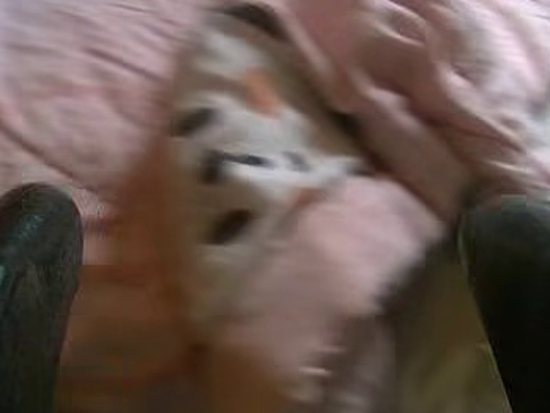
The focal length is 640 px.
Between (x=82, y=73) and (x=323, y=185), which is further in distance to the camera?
(x=82, y=73)

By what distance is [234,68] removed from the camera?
13.12 inches

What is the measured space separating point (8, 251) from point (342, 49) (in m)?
0.290

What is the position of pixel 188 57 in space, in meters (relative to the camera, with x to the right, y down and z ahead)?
(-0.048, -0.081, 0.337)

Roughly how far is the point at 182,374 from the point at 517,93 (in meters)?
0.289

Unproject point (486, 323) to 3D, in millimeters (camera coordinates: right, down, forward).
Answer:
(32, 18, 98)

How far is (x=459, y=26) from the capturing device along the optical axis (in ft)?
1.346

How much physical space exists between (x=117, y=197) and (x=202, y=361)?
0.115 meters

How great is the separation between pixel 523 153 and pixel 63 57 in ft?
0.923

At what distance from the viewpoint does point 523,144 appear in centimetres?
34.2

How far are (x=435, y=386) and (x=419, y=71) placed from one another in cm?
16.5

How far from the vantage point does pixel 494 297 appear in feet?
0.309

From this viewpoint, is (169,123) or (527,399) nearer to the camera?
(527,399)

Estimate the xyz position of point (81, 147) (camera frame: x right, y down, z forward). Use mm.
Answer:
(-113, -34, 357)

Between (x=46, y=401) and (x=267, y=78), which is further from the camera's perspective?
(x=267, y=78)

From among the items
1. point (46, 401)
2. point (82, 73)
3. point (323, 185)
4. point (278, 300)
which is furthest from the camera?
point (82, 73)

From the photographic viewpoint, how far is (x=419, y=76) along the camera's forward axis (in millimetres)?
339

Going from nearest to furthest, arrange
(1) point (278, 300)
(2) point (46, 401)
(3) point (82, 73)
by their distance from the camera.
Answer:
(2) point (46, 401) → (1) point (278, 300) → (3) point (82, 73)

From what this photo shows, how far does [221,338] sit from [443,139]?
0.162 meters

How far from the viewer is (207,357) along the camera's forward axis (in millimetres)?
270

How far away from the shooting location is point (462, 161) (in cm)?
34.2

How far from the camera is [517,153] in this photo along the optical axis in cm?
33.9

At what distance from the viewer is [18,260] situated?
0.072 m
